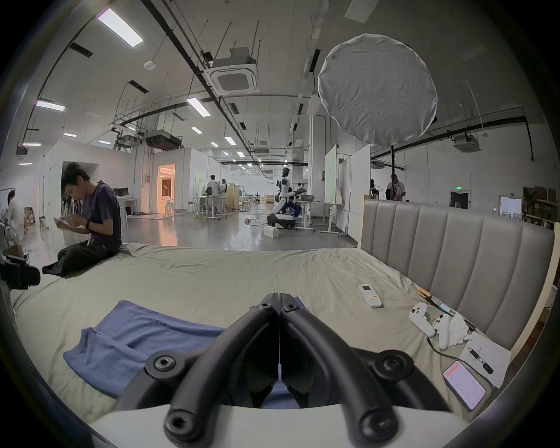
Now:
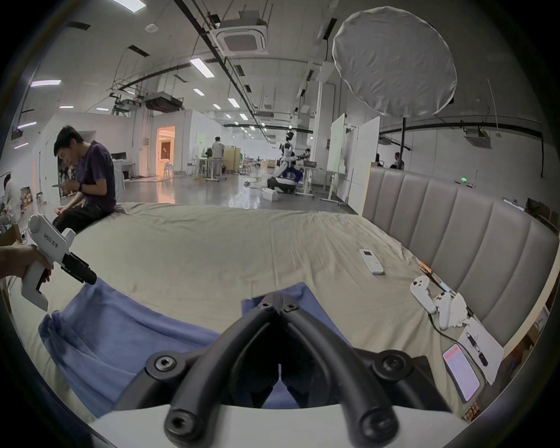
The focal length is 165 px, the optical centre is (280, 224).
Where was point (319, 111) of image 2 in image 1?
[312, 144]
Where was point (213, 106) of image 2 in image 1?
[211, 144]
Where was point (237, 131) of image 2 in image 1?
[235, 168]
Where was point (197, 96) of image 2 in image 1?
[195, 135]
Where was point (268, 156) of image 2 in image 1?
[266, 192]
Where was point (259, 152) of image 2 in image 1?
[257, 188]
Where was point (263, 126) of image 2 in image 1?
[260, 162]
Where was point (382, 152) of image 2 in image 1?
[376, 177]
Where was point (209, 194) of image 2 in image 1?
[211, 232]
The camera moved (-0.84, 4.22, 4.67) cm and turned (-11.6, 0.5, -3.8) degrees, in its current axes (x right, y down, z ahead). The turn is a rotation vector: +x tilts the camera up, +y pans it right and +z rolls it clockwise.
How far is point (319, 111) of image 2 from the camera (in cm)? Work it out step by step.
Match in image 1: (312, 144)
Lens distortion: too large to triangulate
Depth by eye ~ 492.8 cm
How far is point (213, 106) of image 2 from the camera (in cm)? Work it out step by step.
Match in image 1: (211, 144)
Lens distortion: too large to triangulate
Depth by eye ~ 577.0 cm
